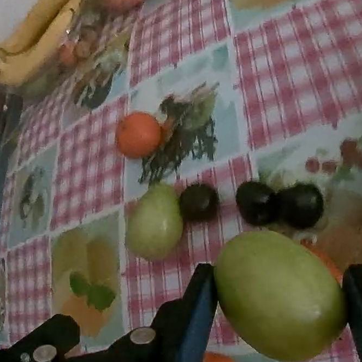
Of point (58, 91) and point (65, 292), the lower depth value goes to point (65, 292).
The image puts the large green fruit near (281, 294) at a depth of 9 centimeters.
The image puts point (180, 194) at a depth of 25 centimeters.
